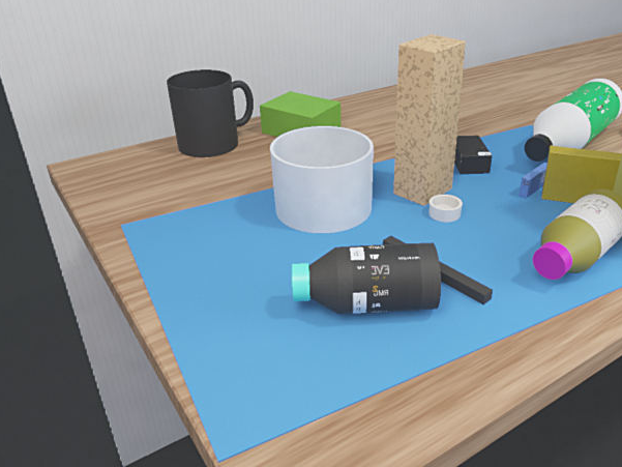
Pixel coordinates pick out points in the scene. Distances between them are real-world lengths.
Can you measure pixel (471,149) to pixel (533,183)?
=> 3.6 inches
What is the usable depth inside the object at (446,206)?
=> 0.4 inches
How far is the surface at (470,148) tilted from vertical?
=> 90 degrees
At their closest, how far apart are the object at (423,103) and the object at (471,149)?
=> 1.4 inches
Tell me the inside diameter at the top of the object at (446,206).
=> 1.1 inches
